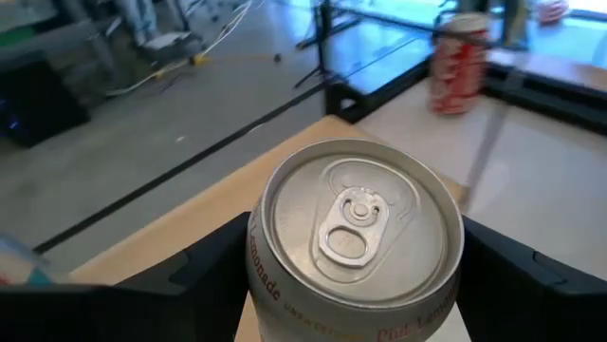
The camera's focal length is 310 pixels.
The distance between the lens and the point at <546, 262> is 66 millimeters.
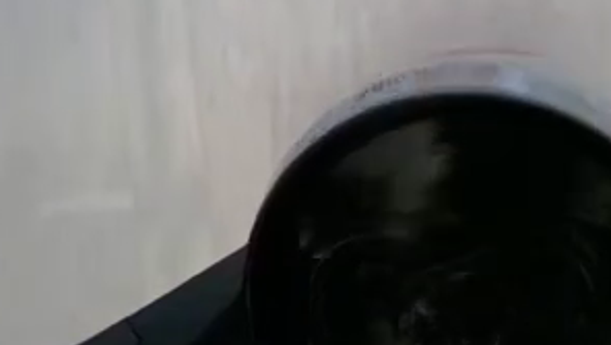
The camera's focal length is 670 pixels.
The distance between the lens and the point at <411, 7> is 232 millimeters.
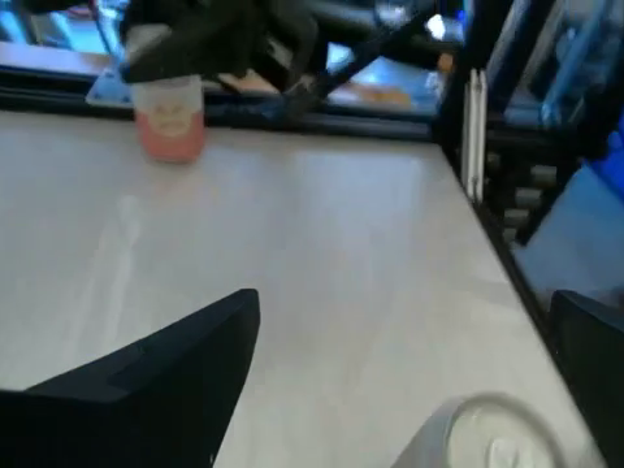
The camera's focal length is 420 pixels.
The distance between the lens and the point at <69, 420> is 55 millimeters.
